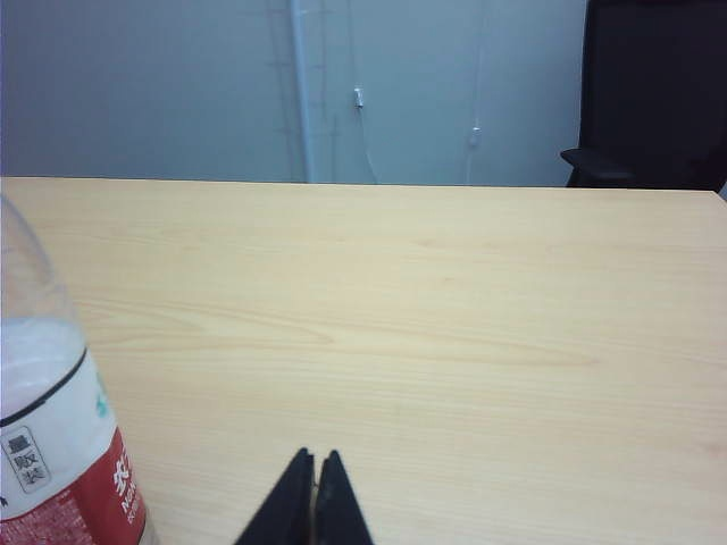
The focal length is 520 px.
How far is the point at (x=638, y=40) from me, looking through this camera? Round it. 132 centimeters
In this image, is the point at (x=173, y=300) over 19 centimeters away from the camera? Yes
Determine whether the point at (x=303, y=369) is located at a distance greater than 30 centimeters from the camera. Yes
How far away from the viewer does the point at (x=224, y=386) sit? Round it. 36 centimeters
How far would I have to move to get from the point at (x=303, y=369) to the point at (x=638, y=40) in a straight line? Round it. 136 centimeters
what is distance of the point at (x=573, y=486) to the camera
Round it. 28 centimeters
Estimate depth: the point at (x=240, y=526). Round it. 26 centimeters
